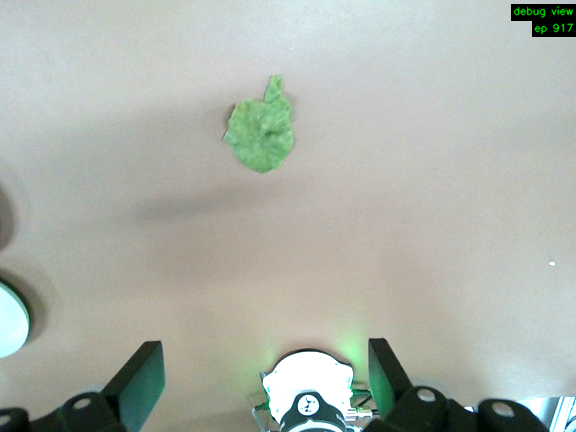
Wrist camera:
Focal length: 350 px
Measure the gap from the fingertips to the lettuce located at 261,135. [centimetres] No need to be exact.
38 cm
